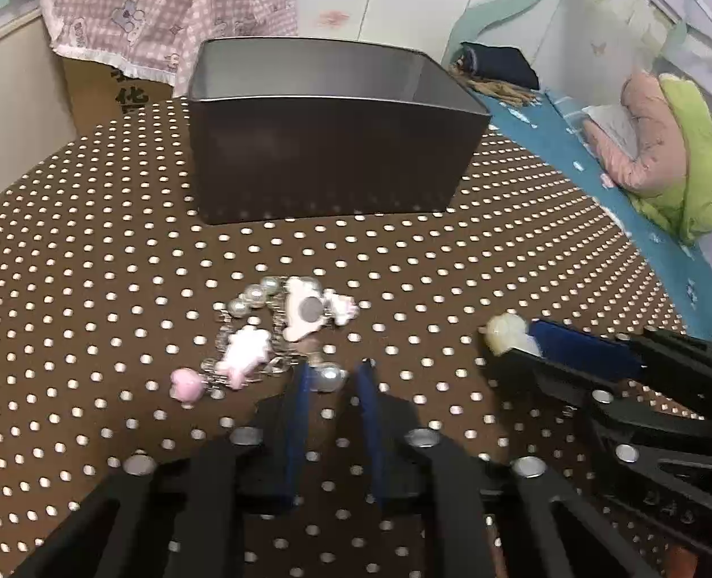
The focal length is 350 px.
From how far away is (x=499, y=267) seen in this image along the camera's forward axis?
0.624ft

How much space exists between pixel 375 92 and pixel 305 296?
0.541 ft

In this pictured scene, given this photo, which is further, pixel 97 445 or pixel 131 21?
pixel 131 21

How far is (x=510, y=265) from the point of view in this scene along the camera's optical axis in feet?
0.64

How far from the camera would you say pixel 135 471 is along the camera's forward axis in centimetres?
6.0

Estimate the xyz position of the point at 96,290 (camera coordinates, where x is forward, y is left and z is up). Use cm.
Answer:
(12.9, 11.8, -0.1)

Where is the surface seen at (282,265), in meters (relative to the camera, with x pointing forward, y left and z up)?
(0.159, 0.034, 0.011)

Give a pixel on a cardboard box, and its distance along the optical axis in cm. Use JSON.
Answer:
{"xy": [108, 92], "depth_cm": 63.6}

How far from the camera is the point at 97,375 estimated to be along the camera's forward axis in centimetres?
11.0

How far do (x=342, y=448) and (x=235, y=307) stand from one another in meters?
0.07

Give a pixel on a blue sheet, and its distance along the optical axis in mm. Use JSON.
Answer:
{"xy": [551, 140], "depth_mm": 1061}

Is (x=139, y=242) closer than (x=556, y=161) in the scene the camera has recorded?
Yes

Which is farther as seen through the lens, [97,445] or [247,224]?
[247,224]

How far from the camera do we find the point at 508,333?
0.473 feet

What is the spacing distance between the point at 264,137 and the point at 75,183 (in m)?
0.14

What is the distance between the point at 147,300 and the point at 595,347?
199 millimetres

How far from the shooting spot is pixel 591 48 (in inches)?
43.65

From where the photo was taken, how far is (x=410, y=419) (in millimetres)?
90

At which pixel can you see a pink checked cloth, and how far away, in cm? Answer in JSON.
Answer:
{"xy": [170, 3], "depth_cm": 45.7}

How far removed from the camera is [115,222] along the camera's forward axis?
0.498 ft
